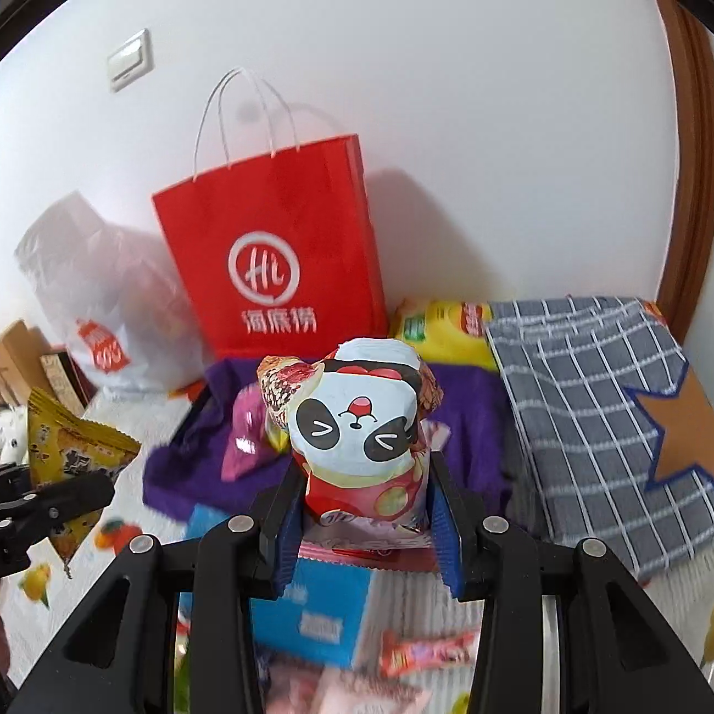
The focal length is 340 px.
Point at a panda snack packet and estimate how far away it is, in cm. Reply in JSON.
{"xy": [350, 412], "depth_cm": 9.1}
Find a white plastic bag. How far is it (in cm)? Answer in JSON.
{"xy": [109, 288], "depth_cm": 31.5}
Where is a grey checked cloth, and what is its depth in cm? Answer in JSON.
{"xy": [567, 355], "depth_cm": 34.5}
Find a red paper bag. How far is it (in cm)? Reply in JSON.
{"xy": [271, 239], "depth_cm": 30.8}
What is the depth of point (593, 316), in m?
0.351
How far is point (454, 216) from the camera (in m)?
0.390
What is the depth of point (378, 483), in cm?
8.9
